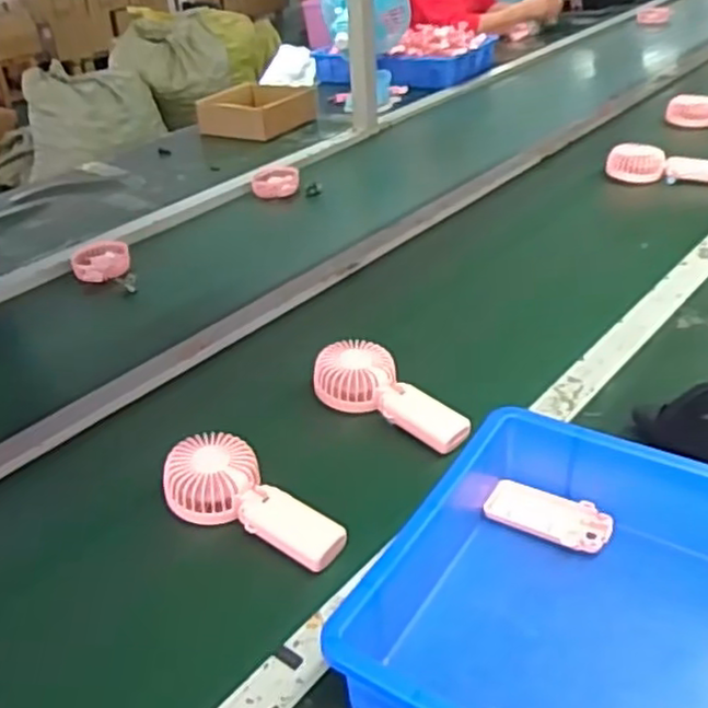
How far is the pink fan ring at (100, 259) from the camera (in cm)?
115.0
